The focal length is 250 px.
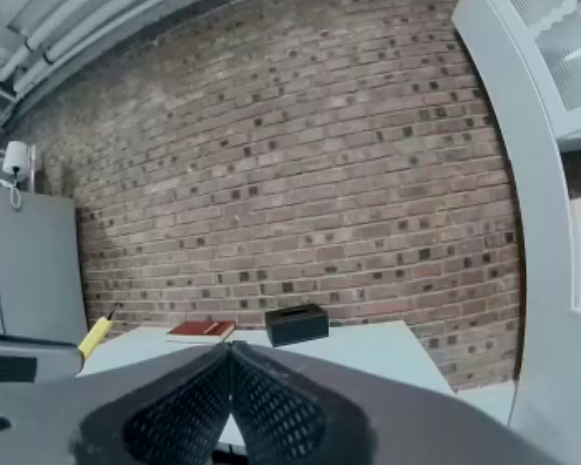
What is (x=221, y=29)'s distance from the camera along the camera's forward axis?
1007mm

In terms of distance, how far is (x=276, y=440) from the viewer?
0.250 feet

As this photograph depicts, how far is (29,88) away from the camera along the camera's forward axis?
41.17 inches

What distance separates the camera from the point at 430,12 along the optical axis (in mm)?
877

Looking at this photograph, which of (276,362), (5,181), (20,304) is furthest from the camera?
(5,181)

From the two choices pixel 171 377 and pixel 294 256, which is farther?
pixel 294 256

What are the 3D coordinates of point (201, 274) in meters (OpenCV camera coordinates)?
(-0.378, 0.188, 1.034)

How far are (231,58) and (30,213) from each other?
4.139 ft

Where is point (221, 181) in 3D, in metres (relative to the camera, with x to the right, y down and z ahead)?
(-0.287, -0.215, 1.017)

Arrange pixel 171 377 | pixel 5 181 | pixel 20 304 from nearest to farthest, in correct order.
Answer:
pixel 171 377 < pixel 20 304 < pixel 5 181

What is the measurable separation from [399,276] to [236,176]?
74.5 cm

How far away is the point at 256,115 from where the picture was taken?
3.259 ft

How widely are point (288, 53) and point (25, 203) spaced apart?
4.771 ft

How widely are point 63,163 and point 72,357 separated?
170.8cm

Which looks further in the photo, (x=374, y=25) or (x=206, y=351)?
(x=374, y=25)

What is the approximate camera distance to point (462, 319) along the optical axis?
2.934 ft

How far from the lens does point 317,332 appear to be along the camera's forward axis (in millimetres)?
843

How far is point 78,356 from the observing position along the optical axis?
0.15 meters

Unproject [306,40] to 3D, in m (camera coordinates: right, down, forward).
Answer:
(0.104, -0.846, 0.958)

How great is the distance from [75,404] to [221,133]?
1.11 metres

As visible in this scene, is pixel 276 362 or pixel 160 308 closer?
pixel 276 362

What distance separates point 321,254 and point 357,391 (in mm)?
900

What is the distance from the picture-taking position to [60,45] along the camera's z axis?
2.878 ft
